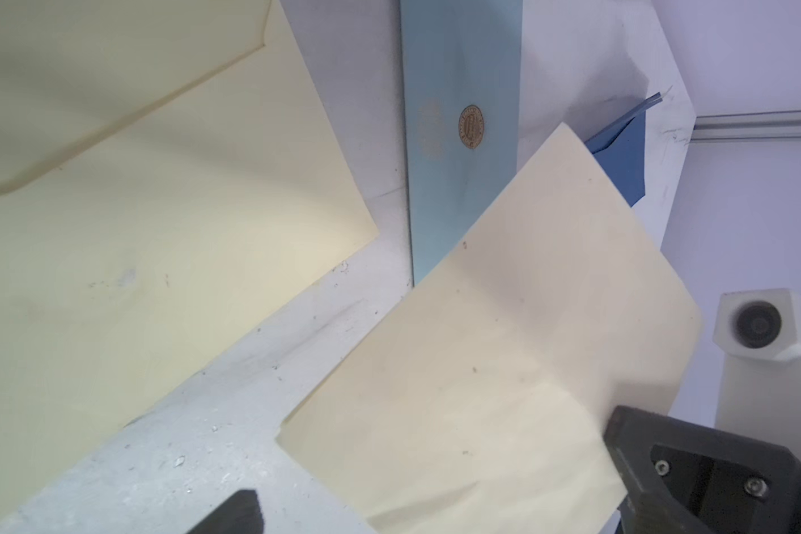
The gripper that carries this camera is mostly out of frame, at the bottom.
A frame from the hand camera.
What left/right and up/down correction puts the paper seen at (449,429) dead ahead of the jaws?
Slide 1mm to the left and 3mm up.
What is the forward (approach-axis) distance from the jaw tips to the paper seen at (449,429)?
23mm or so.
